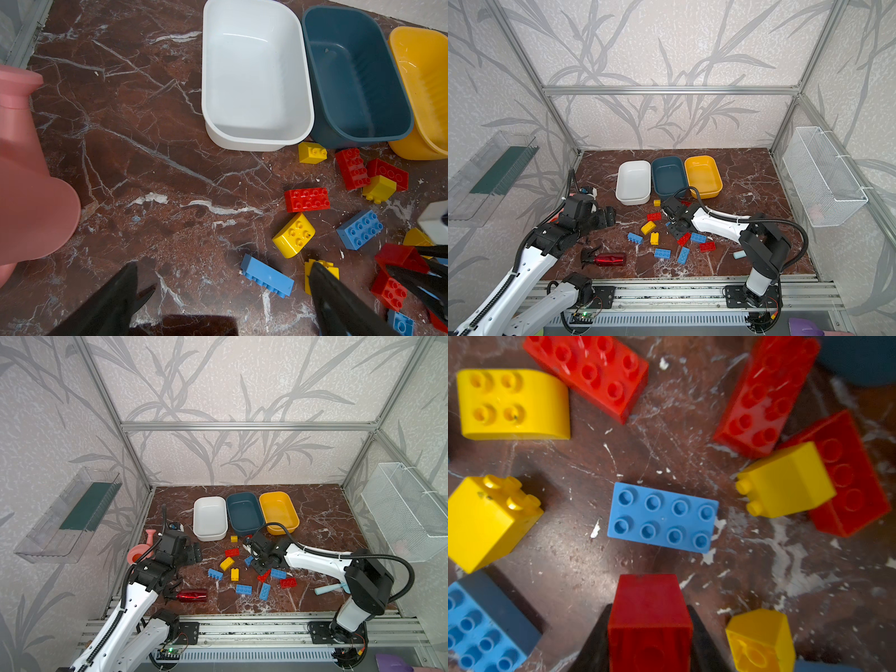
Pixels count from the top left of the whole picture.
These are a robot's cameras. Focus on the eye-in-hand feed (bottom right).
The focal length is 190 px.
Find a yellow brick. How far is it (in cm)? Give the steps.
Pixel: (760, 641)
Edge pixels: (731, 651), (791, 636)
Size in the image = √((791 - 731)² + (651 - 636)²) = 62 px
True size ≈ 4.1 cm
Depth = focal length · true size / size in the image = 190 · 4.1 / 62 = 12.6 cm
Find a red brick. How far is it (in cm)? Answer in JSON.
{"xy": [650, 629], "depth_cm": 7.1}
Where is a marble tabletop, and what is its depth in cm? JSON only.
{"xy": [565, 545], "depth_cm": 13.4}
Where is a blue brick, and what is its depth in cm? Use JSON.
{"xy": [663, 517], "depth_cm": 11.4}
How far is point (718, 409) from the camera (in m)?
0.128
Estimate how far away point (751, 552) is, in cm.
13.8
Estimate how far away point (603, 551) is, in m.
0.135
